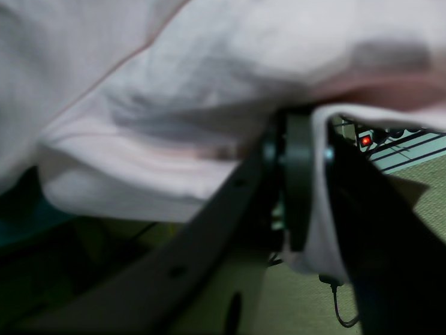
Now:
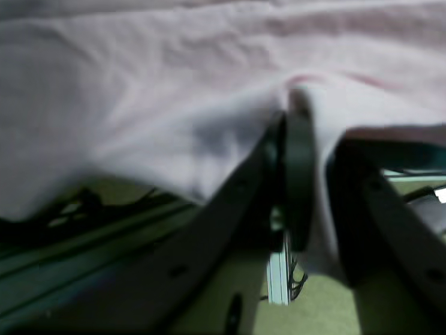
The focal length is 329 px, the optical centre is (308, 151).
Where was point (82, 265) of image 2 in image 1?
hidden
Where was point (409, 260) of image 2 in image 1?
on the gripper
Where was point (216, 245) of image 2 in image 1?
on the gripper
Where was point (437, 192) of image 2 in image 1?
out of view
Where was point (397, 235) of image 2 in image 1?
on the gripper
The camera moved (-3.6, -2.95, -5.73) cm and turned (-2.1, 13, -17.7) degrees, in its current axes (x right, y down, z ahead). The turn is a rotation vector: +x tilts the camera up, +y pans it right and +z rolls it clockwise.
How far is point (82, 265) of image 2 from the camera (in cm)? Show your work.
In image 1: hidden, so can't triangulate
Depth by eye ≈ 29.0 cm
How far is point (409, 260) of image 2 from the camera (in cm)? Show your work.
In image 1: it moves with the camera, so can't triangulate
Depth by eye ≈ 6.0 cm
